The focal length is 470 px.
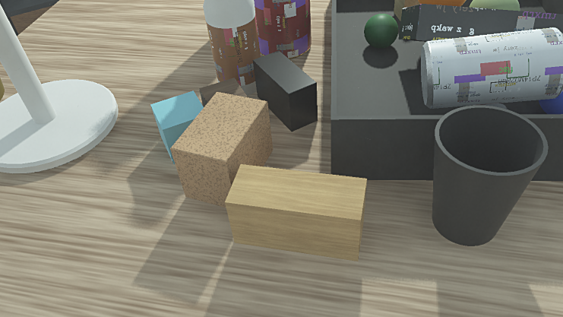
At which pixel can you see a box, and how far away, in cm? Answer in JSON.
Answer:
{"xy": [222, 146], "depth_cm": 40.9}

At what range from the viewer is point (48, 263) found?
413mm

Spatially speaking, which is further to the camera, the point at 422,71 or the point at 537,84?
the point at 422,71

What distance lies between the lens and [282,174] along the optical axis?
1.293ft

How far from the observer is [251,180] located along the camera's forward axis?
0.39 meters

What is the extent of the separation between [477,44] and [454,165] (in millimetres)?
162

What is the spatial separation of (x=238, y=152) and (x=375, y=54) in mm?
282

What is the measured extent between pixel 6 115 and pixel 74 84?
8.3 cm

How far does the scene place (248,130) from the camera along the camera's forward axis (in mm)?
424

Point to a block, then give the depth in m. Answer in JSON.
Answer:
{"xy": [286, 90], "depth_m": 0.485}

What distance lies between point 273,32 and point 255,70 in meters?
0.08

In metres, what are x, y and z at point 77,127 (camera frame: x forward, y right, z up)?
(0.527, -0.226, 0.035)

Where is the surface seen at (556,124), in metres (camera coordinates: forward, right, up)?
(0.393, 0.229, 0.028)

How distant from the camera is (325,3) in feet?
2.40

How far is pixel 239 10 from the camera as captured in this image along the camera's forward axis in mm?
500

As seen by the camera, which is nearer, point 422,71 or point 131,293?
point 131,293

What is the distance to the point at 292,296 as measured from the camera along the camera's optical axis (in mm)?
372

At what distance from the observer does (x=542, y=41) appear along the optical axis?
423 mm

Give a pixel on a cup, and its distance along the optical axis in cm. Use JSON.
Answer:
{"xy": [474, 191], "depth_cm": 33.8}
